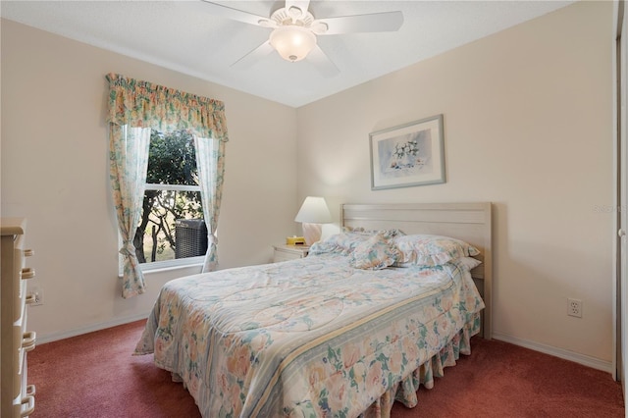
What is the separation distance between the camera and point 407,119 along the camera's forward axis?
2945 millimetres

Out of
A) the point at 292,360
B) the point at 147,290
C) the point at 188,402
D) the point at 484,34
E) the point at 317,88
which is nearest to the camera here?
the point at 292,360

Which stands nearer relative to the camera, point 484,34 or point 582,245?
point 582,245

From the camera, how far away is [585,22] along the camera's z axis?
2.00 meters

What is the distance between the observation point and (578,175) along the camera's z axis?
203 cm

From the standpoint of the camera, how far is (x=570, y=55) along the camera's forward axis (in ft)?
6.77

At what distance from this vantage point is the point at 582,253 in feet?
6.62

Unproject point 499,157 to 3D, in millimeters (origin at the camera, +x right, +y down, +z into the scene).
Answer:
(1522, -422, 2385)

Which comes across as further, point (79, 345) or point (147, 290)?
point (147, 290)

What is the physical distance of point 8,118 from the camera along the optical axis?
2244 millimetres

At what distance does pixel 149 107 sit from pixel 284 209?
79.4 inches

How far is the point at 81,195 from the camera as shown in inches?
101

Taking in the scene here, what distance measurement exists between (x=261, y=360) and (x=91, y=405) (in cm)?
133

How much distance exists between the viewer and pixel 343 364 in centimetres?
123

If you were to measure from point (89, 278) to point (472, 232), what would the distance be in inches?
133

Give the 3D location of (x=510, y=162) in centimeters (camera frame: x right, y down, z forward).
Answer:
(157, -37, 233)

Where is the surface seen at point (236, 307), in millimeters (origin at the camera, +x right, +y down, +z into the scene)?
(-398, 509, 1504)

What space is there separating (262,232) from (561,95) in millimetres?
3233

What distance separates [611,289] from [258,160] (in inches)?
137

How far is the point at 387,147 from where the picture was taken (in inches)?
121

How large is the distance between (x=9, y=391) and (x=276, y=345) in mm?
735

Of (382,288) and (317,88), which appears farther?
(317,88)

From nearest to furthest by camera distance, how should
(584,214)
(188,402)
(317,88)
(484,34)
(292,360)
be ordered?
1. (292,360)
2. (188,402)
3. (584,214)
4. (484,34)
5. (317,88)
